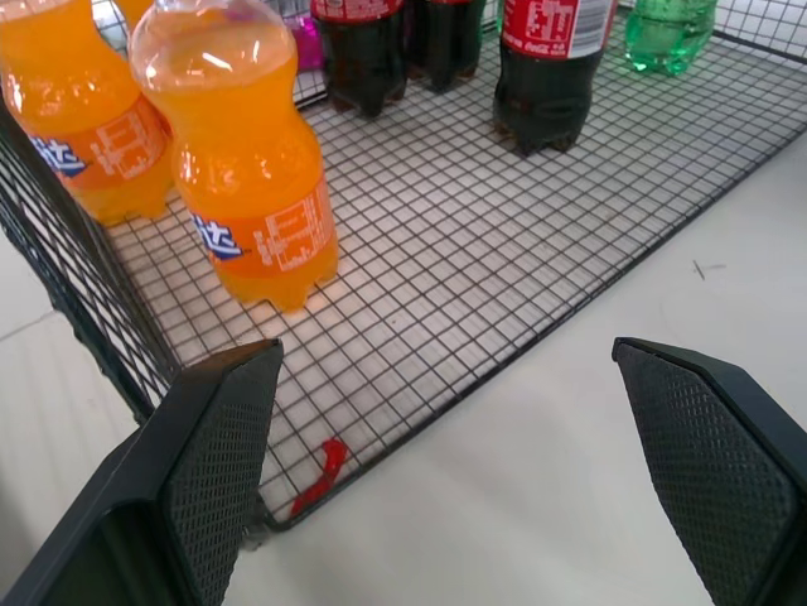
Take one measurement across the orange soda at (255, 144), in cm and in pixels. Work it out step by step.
Physical size ≈ 5.7 cm
Edge pixels: (174, 175), (308, 124)
Size in the image = √((308 - 174)² + (175 - 124)²) = 143 px
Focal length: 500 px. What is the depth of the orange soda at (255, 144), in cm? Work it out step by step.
Depth = focal length · physical size / size in the image = 500 · 5.7 / 143 = 19.9 cm
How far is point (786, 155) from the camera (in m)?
0.303
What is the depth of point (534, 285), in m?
0.253
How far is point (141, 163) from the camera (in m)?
0.270
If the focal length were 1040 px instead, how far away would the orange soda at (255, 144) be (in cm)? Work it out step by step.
Depth = focal length · physical size / size in the image = 1040 · 5.7 / 143 = 41.5 cm
